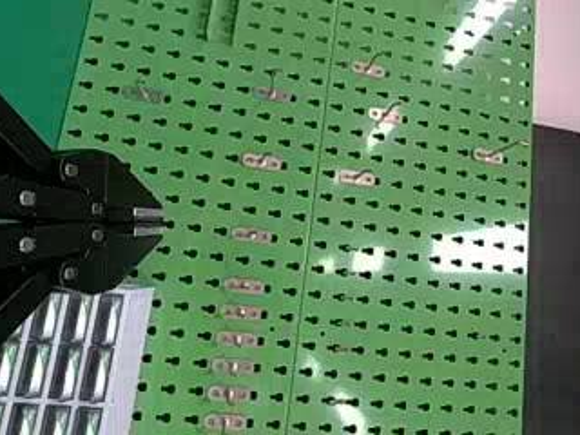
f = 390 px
**What distance separates the point at 535,352 from the camera?
A: 86.8 cm
B: 150.4 cm**
A

**depth of the point at 555,98
A: 198.8 cm
B: 102.8 cm**
B

**Is the point at 42,341 located more distant from the camera compared to the point at 285,183?
A: Yes
B: No**
B

**What is the Euclidean distance between the point at 285,183 and the point at 570,357?
A: 25.6 cm
B: 139.0 cm
C: 45.0 cm
D: 79.1 cm**
D

